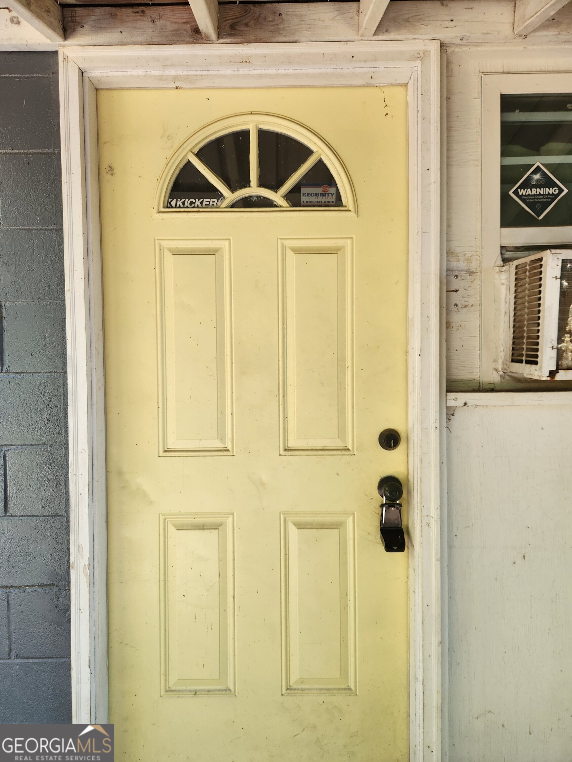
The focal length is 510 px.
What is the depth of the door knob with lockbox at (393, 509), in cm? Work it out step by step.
Opposite edges: (389, 475), (393, 552)
Actual size ≈ 22.1 cm
Size in pixels = √((393 − 389)² + (552 − 475)²) = 77 px
Distance from the camera = focal length × actual size ÷ size in pixels = 510 × 22.1 ÷ 77 = 146.4 cm
